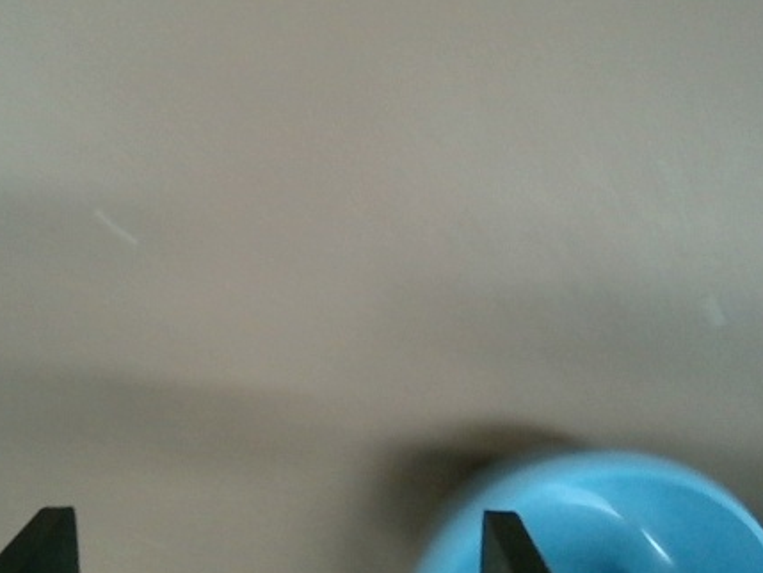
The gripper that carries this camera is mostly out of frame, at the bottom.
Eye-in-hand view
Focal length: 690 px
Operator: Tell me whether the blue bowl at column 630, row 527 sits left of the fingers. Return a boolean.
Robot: false
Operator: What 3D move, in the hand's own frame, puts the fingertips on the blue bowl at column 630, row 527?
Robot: 12.9 cm right; 3.8 cm down; 9.7 cm forward
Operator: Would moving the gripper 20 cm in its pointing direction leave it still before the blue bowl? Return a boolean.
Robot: false
